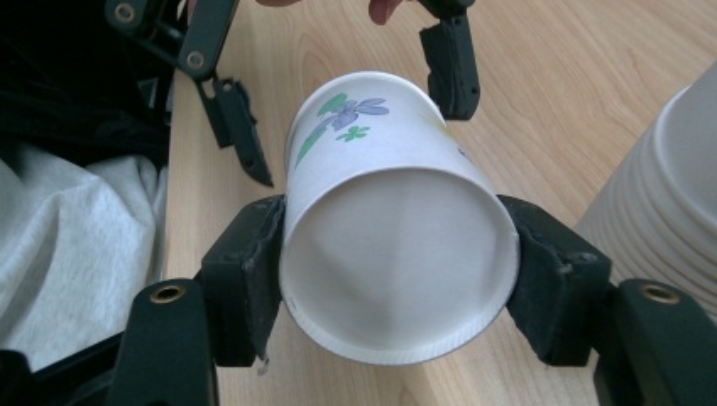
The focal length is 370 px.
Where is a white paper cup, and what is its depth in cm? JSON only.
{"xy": [399, 268], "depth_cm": 7.9}
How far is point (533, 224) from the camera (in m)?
0.08
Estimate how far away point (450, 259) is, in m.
0.08
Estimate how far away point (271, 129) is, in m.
0.28
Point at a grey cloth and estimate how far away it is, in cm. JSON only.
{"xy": [80, 213], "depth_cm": 23.4}
